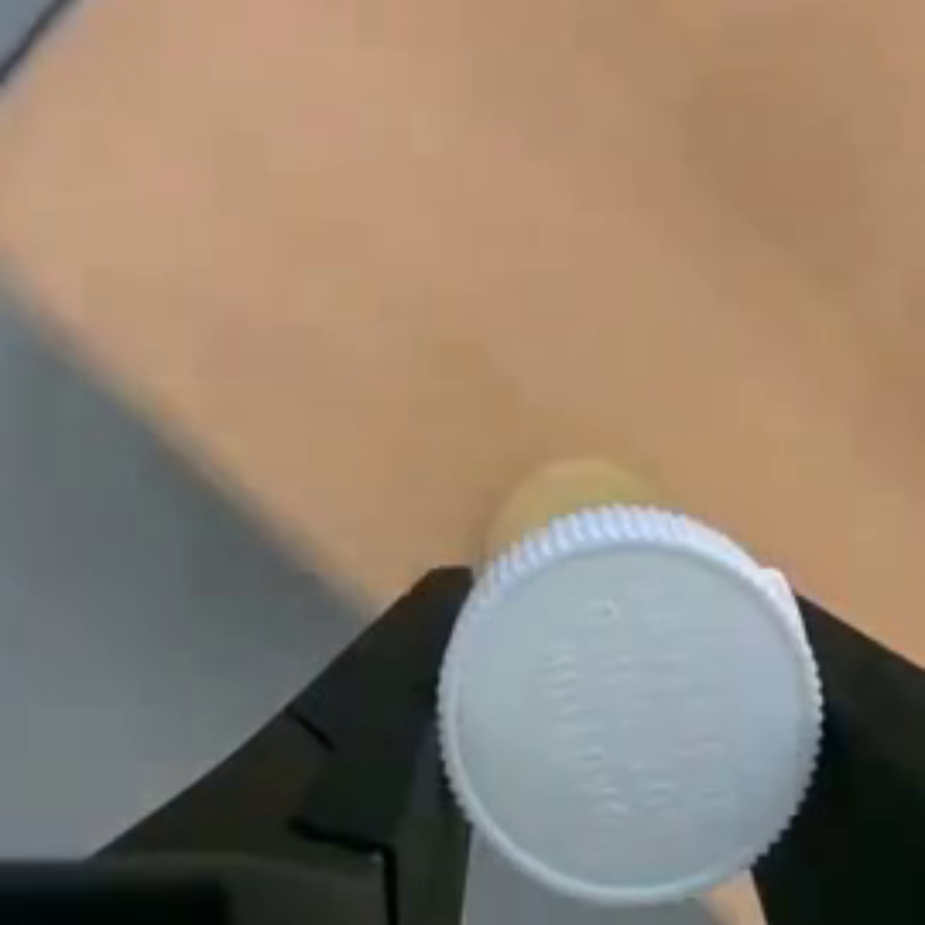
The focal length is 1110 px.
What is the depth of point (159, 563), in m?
0.184
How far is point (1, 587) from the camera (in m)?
0.185
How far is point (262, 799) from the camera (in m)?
0.064
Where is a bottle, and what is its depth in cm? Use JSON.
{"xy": [628, 697], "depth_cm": 7.2}
